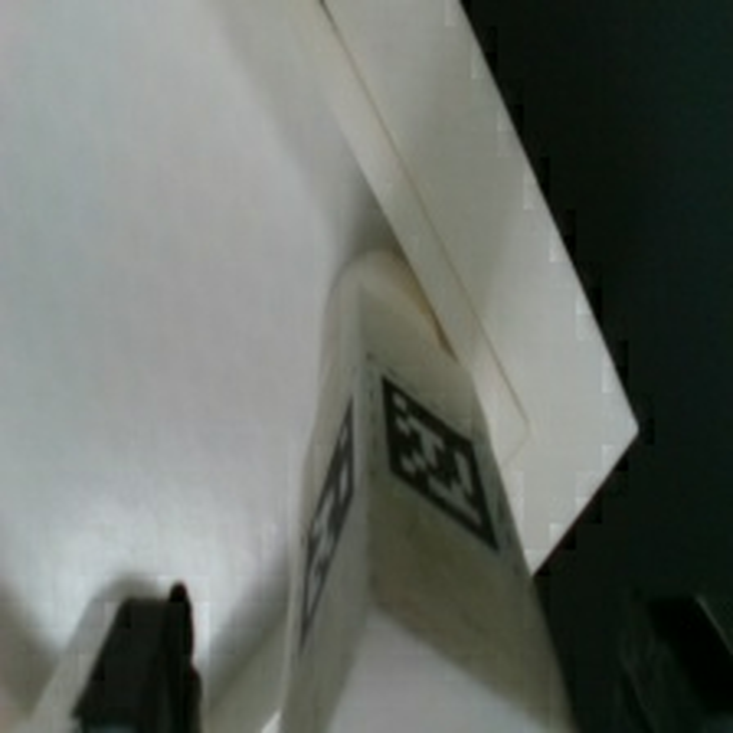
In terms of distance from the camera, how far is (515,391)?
12.6 centimetres

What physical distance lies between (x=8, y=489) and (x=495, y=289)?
0.142m

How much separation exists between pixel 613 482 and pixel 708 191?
5.6 cm

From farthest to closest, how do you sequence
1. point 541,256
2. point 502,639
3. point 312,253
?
point 312,253, point 541,256, point 502,639

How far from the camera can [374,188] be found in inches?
4.46

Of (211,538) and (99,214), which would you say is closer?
(99,214)

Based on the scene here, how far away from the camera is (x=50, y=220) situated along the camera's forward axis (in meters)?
0.135

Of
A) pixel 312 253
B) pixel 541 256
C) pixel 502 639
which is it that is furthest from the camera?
pixel 312 253

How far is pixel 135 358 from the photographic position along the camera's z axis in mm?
144

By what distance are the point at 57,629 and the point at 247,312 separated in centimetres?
8.6

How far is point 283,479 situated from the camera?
0.155m

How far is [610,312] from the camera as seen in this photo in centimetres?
15.3

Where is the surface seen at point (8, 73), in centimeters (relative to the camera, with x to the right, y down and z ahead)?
(-8.9, -4.0, 12.7)

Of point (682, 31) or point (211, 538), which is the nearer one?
point (682, 31)

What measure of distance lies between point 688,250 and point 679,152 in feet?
0.057

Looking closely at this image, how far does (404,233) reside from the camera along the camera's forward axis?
116mm

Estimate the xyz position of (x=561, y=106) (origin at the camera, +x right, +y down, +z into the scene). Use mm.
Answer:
(51, -38, 139)

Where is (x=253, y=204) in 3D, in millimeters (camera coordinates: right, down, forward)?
(-31, -23, 137)

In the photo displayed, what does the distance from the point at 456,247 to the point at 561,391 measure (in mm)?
34

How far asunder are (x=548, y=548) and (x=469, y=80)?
71 millimetres

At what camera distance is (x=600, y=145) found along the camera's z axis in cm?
14.2

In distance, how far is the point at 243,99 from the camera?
0.131 meters
